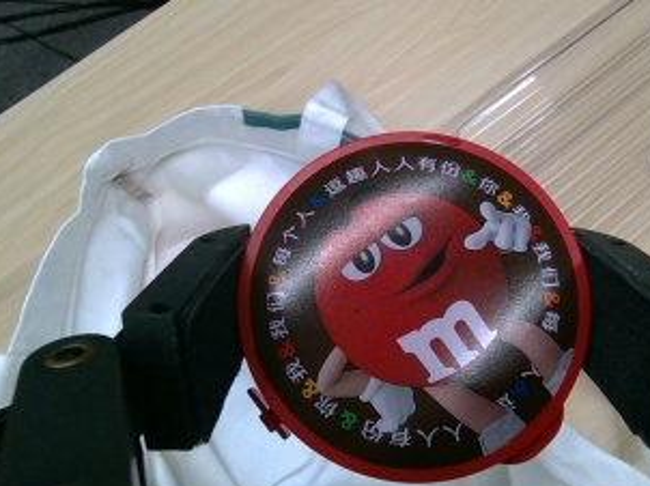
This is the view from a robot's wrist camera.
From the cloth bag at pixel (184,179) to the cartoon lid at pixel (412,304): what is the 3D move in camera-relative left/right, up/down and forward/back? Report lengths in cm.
Right 12.5 centimetres, then down 5.7 centimetres, then back 19.9 centimetres
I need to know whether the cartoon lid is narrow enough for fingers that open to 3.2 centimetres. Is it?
No
